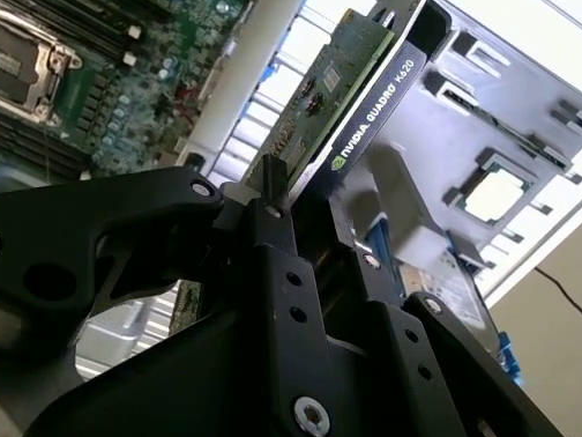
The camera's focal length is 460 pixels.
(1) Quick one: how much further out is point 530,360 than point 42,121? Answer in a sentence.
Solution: The difference in camera distance, point 530,360 minus point 42,121, is 148.6 centimetres.
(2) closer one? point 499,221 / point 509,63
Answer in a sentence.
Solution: Of point 499,221 and point 509,63, the lower depth value goes to point 509,63.
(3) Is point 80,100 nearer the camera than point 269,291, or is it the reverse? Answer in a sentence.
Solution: For point 80,100 versus point 269,291, closer to the camera is point 269,291.
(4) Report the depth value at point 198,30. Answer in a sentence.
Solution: The camera is separated from point 198,30 by 34.0 centimetres.
